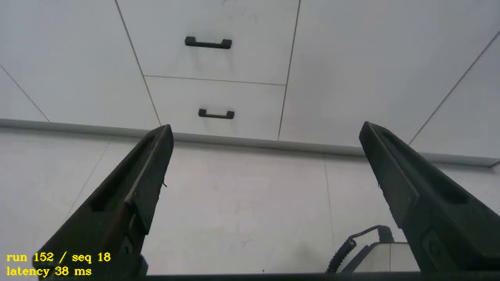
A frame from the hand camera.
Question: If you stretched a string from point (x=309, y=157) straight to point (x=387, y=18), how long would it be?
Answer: 49.9 cm.

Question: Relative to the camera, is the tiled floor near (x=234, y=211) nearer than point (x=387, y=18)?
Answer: No.

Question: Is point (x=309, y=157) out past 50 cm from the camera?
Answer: Yes.

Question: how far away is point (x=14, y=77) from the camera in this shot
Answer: 67.4 cm.

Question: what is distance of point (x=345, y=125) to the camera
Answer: 72.8 cm.

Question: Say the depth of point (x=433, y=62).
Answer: 55.4 cm.

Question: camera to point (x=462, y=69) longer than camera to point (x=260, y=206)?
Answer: No.

